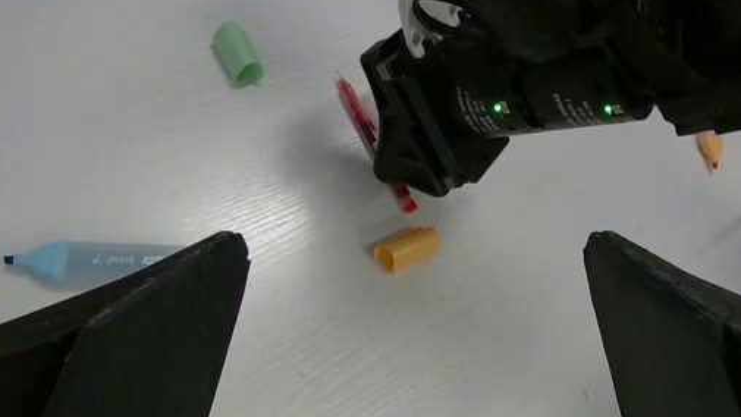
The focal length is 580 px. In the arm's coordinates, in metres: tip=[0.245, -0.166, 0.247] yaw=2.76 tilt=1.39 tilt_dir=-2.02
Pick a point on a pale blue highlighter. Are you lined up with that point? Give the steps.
Pale blue highlighter: at (59, 263)
Where the gripper would land if lowered straight down: (297, 378)
Gap right in the image ~ -0.137 m
Gap up in the image ~ 0.051 m
Image right, in the arm's axes = (cos(yaw), sin(yaw)) = (cos(2.76), sin(2.76)) = (-0.928, 0.372)
Image up, in the arm's axes = (-sin(yaw), cos(yaw)) = (-0.372, -0.928)
Move = gap right * image right + gap up * image up = -0.137 * (-0.928, 0.372) + 0.051 * (-0.372, -0.928) = (0.108, -0.098) m
New position = tip + move = (0.245, -0.166) + (0.108, -0.098) = (0.353, -0.264) m
Distance to move = sqrt(0.108**2 + (-0.098)**2) = 0.146 m
Lined up (within 0.02 m)? 0.146 >= 0.02, so no
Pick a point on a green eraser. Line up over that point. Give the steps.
Green eraser: at (235, 50)
Where the gripper would land if lowered straight down: (297, 378)
Gap right in the image ~ -0.069 m
Gap up in the image ~ 0.210 m
Image right, in the arm's axes = (cos(yaw), sin(yaw)) = (cos(2.76), sin(2.76)) = (-0.928, 0.372)
Image up, in the arm's axes = (-sin(yaw), cos(yaw)) = (-0.372, -0.928)
Move = gap right * image right + gap up * image up = -0.069 * (-0.928, 0.372) + 0.210 * (-0.372, -0.928) = (-0.014, -0.221) m
New position = tip + move = (0.245, -0.166) + (-0.014, -0.221) = (0.231, -0.387) m
Distance to move = sqrt((-0.014)**2 + (-0.221)**2) = 0.221 m
Lined up before the move (within 0.02 m)? 0.221 >= 0.02, so no
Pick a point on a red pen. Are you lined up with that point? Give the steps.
Red pen: at (352, 106)
Where the gripper would land if lowered straight down: (297, 378)
Gap right in the image ~ 0.020 m
Gap up in the image ~ 0.195 m
Image right, in the arm's axes = (cos(yaw), sin(yaw)) = (cos(2.76), sin(2.76)) = (-0.928, 0.372)
Image up, in the arm's axes = (-sin(yaw), cos(yaw)) = (-0.372, -0.928)
Move = gap right * image right + gap up * image up = 0.020 * (-0.928, 0.372) + 0.195 * (-0.372, -0.928) = (-0.091, -0.174) m
New position = tip + move = (0.245, -0.166) + (-0.091, -0.174) = (0.154, -0.340) m
Distance to move = sqrt((-0.091)**2 + (-0.174)**2) = 0.196 m
Lined up (within 0.02 m)? 0.196 >= 0.02, so no
